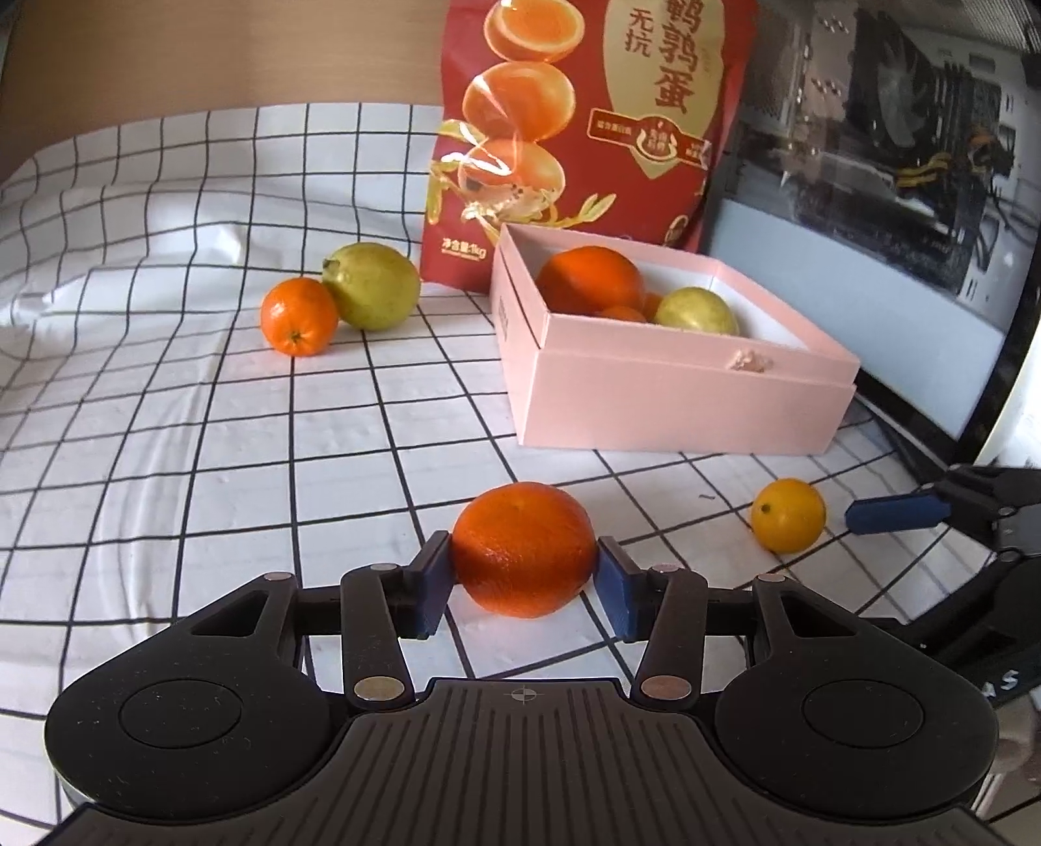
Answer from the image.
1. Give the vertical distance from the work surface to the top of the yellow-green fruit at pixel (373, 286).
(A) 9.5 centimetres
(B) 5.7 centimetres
B
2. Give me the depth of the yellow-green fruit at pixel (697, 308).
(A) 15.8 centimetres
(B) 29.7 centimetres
B
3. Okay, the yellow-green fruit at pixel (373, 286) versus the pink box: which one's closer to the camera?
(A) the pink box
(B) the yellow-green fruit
A
